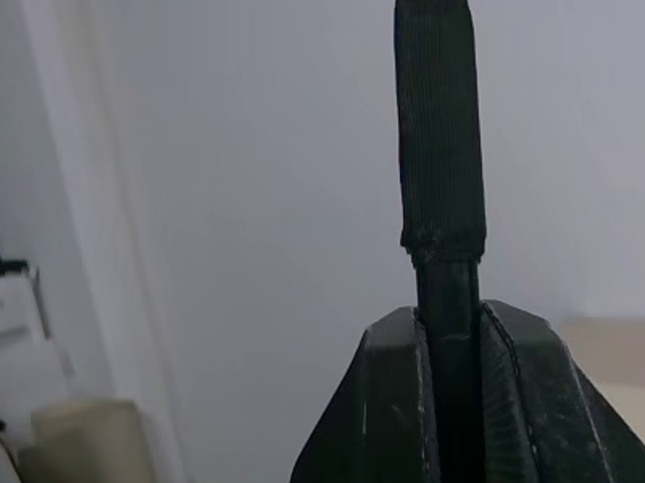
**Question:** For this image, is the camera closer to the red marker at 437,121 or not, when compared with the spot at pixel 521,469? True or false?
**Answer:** False.

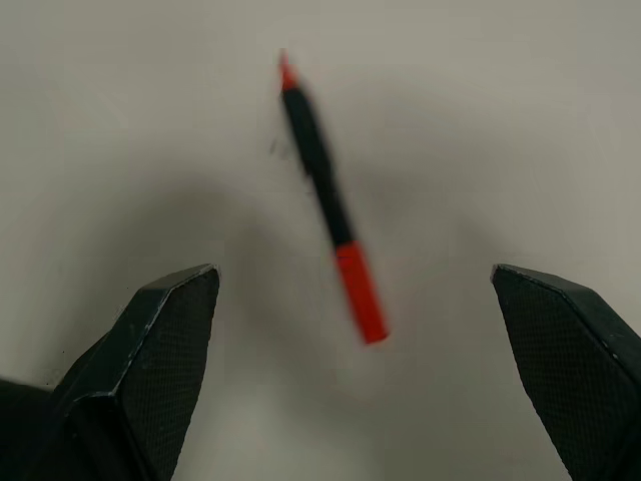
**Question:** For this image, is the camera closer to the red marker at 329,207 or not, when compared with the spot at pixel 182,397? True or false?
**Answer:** False.

